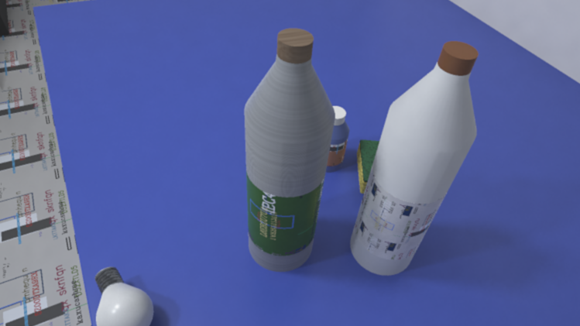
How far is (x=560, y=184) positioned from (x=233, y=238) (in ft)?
1.82

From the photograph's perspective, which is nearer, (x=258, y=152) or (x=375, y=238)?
(x=258, y=152)

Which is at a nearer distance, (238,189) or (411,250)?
(411,250)

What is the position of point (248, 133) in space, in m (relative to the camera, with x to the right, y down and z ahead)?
(-0.039, -0.028, 0.383)

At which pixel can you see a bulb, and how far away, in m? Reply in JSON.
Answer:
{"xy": [121, 307], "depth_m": 0.429}

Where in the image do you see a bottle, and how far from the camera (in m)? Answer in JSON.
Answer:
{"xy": [286, 155], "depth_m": 0.372}

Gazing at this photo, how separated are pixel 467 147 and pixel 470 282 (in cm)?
24.8

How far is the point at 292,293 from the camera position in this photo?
19.99 inches

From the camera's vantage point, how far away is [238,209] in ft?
1.95

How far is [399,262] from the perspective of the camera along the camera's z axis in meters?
0.51

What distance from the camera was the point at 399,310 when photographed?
1.635ft

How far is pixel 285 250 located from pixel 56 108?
1.662 ft

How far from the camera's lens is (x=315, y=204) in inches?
17.78

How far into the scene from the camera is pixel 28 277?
3.995ft

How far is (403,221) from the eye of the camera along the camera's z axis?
44.5 centimetres

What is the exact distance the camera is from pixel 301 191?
0.41 meters

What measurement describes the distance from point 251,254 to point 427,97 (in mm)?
311

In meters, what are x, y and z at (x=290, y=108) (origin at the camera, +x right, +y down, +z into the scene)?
(0.000, -0.048, 0.351)

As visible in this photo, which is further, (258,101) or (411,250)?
(411,250)
